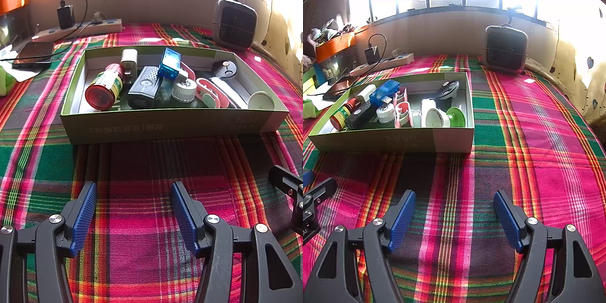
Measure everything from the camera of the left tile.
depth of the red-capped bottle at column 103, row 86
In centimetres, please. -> About 15.6 centimetres.
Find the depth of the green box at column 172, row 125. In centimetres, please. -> The camera is 14.1 centimetres from the green box at column 172, row 125.
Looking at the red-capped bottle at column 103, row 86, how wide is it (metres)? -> Roughly 0.030 metres.
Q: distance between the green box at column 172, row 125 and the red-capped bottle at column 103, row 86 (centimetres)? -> Roughly 7.3 centimetres.
